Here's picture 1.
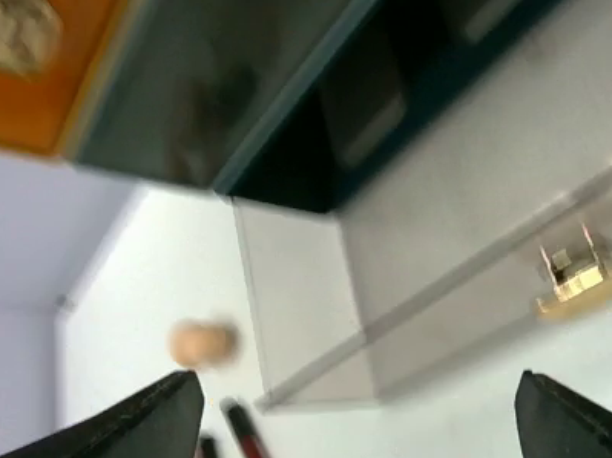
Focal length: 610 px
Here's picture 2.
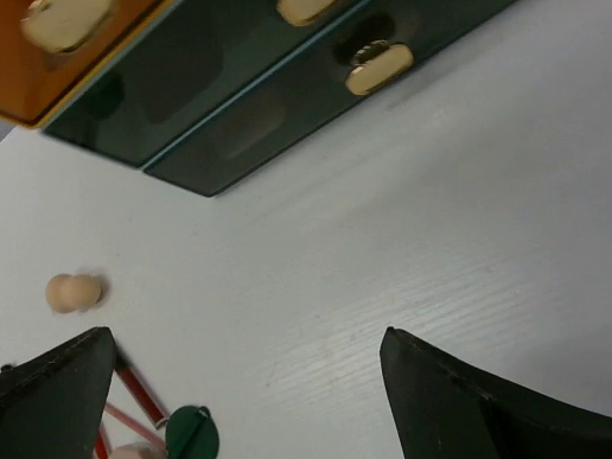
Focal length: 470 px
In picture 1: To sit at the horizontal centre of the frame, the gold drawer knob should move left.
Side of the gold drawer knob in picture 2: left.
